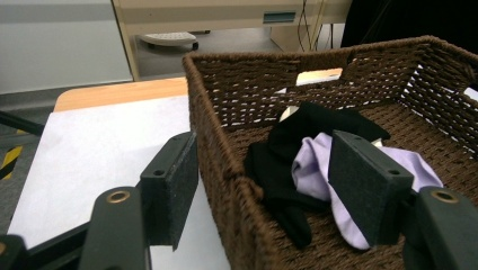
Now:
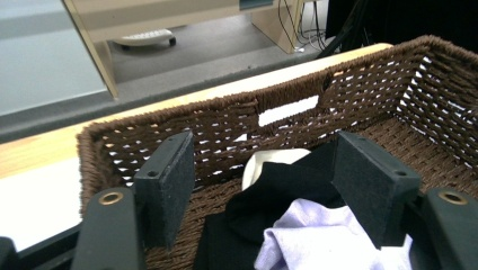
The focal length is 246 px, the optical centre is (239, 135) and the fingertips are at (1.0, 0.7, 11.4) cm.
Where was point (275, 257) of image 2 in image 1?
[309, 158]
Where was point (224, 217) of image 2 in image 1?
[266, 144]
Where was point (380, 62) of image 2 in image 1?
[391, 50]
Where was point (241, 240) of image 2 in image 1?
[278, 160]
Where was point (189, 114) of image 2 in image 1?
[253, 60]
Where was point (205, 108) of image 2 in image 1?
[264, 58]
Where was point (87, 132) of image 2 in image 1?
[189, 56]
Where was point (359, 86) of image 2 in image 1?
[373, 67]
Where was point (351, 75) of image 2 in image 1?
[368, 57]
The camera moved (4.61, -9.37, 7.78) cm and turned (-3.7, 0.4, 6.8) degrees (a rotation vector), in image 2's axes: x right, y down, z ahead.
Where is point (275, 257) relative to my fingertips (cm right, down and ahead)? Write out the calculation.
In image 1: (309, 158)
Lens distortion: small
With the camera's turn undone = (309, 158) rotated by (3.7, -0.4, -6.8) degrees = (308, 134)
Parallax in y = 134 - 257 = -123 px
Pixels from centre = 134 - 135 = -1 px
Depth = (focal length × move down - pixels from centre × move ahead) / parallax = (246 × (-9.37) - (-1) × 7.78) / (-123) = (-2305.02 - (-7.78)) / (-123) = -2297.24 / (-123) = 18.7 cm
Right of the camera = (x - centre x) × depth / focal length = (275 - 239) × 18.7 / 246 = 2.7 cm
Down from the camera = (y - centre y) × depth / focal length = (257 - 135) × 18.7 / 246 = 9.3 cm
From the fingertips = (right, down, depth) - fingertips = (2.7, 9.3, 18.7) - (1.0, 0.7, 11.4) = (1.7, 8.6, 7.3) cm
Between the fingers? no
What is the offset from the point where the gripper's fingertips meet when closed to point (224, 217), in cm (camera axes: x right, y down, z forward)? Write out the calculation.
In image 1: (266, 144)
Lens distortion: small
With the camera's turn undone = (266, 144) rotated by (3.7, -0.4, -6.8) degrees = (264, 125)
Parallax in y = 125 - 217 = -92 px
Pixels from centre = 125 - 135 = -10 px
Depth = (focal length × move down - pixels from centre × move ahead) / parallax = (246 × (-9.37) - (-10) × 7.78) / (-92) = (-2305.02 - (-77.8)) / (-92) = -2227.22 / (-92) = 24.2 cm
Right of the camera ≈ -1.4 cm
Down from the camera ≈ 8.2 cm
From the fingertips = (right, down, depth) - fingertips = (-1.4, 8.2, 24.2) - (1.0, 0.7, 11.4) = (-2.4, 7.5, 12.8) cm
Between the fingers? no
